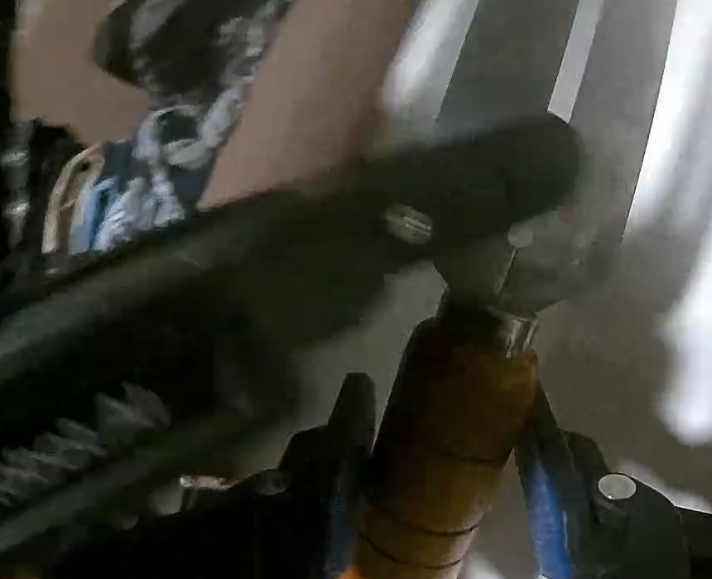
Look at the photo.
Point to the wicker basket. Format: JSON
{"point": null}
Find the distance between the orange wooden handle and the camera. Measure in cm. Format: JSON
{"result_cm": 9.7}
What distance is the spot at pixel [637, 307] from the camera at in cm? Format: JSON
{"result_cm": 15.0}
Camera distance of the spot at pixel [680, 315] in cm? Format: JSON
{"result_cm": 13.6}
